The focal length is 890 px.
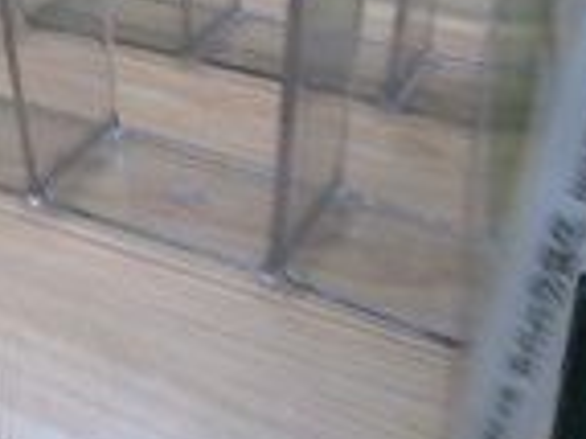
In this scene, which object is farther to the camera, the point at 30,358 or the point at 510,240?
the point at 30,358

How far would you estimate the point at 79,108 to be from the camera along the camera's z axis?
27.2cm

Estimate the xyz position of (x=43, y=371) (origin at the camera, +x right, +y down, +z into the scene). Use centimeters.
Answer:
(-6.4, 3.9, 22.1)

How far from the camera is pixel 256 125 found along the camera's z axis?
31.1 cm

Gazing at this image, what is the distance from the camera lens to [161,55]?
0.346m

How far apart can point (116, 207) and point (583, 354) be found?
192mm

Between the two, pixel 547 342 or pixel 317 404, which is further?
pixel 317 404

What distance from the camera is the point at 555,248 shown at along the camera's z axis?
0.507 feet

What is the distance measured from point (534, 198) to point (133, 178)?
0.522ft

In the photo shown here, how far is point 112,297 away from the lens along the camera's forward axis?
0.794 feet

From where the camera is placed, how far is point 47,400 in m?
0.214

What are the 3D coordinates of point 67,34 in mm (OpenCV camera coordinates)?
(-65, -53, 257)

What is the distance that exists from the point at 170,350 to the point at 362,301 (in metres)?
0.054

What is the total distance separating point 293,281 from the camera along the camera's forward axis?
0.248 meters

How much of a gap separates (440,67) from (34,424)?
0.208 meters

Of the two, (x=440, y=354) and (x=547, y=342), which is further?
(x=440, y=354)

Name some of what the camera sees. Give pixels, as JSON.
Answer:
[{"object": "clear rack", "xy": [157, 38]}]

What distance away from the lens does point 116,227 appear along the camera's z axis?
26.4 centimetres
